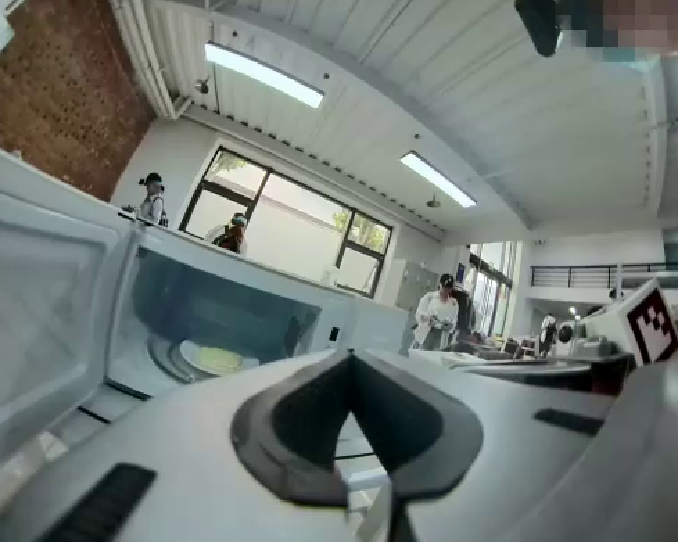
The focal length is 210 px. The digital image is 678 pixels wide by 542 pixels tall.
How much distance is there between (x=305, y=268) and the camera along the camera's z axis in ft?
10.868

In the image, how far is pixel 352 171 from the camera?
3.021 meters

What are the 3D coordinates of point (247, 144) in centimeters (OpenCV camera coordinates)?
(-137.8, -183.1, 261.2)

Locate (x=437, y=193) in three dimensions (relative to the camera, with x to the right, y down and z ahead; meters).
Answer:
(1.520, -1.180, 2.867)

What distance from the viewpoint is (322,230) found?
3395mm

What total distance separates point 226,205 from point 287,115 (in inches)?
59.76

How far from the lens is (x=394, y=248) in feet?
12.051

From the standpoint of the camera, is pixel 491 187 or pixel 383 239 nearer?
pixel 491 187

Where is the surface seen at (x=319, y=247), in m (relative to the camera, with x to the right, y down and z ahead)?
(-0.320, -0.385, 3.391)

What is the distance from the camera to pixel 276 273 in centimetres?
27.5

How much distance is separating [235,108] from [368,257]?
312.3cm

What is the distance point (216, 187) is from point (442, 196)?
341.8 cm

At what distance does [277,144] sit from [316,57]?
176.0cm

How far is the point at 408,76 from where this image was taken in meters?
1.224

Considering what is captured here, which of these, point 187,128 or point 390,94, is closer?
point 390,94

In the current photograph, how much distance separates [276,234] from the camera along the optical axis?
310.7 cm

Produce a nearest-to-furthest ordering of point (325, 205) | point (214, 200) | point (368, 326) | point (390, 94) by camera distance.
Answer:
1. point (368, 326)
2. point (390, 94)
3. point (214, 200)
4. point (325, 205)

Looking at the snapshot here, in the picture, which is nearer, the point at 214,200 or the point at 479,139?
the point at 479,139

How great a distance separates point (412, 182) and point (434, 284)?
1802 mm

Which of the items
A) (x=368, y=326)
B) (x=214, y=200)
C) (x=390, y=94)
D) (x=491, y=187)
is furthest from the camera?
(x=214, y=200)

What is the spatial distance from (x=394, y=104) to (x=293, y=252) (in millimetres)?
2450

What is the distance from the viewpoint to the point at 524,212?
7.864ft

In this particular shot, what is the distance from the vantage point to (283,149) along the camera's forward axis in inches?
107.27
